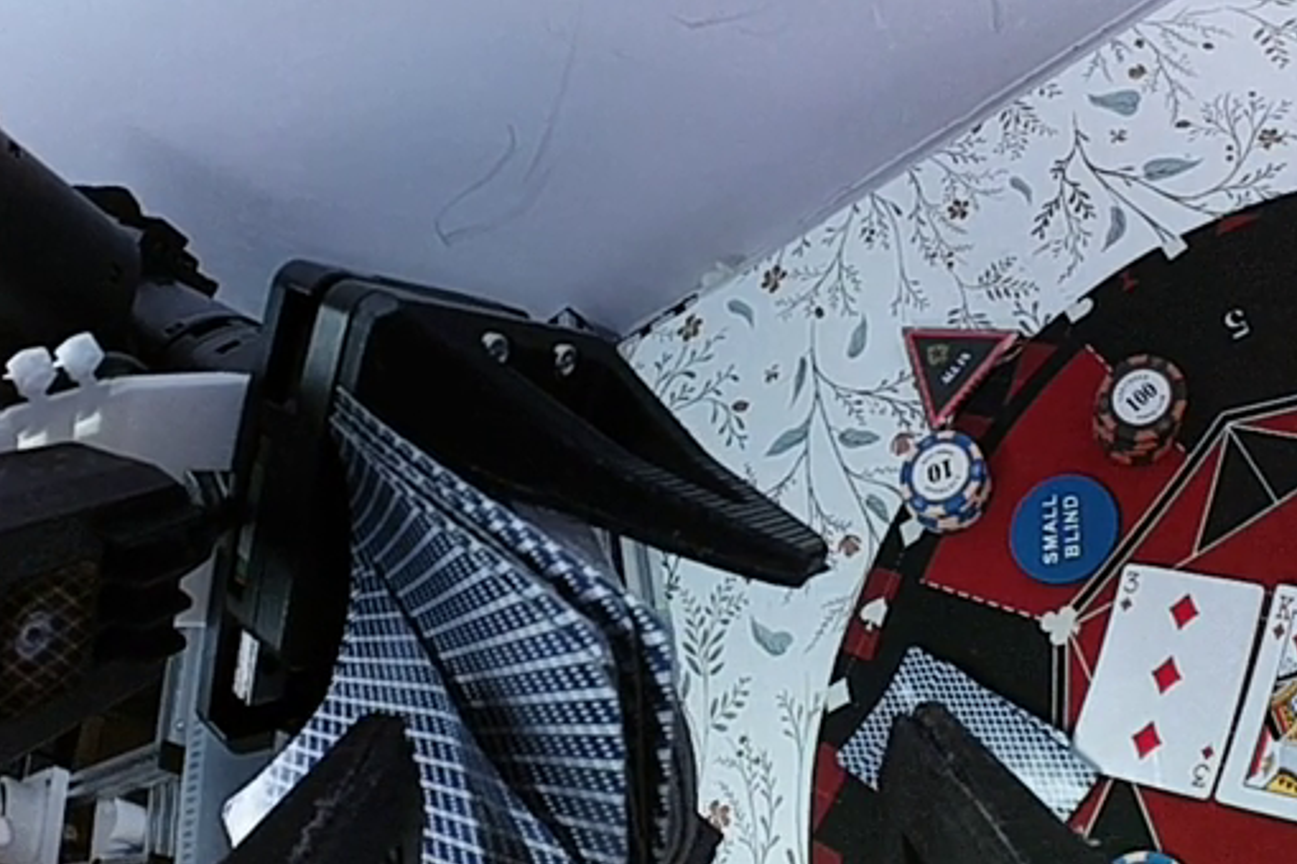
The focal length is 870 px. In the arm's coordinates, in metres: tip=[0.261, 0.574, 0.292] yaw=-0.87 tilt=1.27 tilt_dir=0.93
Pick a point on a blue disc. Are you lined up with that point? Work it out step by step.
Blue disc: at (1068, 518)
Spot straight below the gripper: (649, 753)
Offset right in the picture ~ 0.028 m
Offset up in the picture ~ 0.135 m
Picture right, in the arm's axes = (cos(yaw), sin(yaw)) = (cos(-0.87), sin(-0.87)) = (0.645, -0.764)
Picture up, in the arm's axes = (-sin(yaw), cos(yaw)) = (0.764, 0.645)
Move = offset right * picture right + offset up * picture up = 0.028 * (0.645, -0.764) + 0.135 * (0.764, 0.645) = (0.121, 0.066) m
Target = tip + move = (0.261, 0.574) + (0.121, 0.066) = (0.382, 0.640) m
Distance to move = sqrt(0.121**2 + 0.066**2) = 0.138 m
Lined up (within 0.02 m)? 0.138 >= 0.02, so no
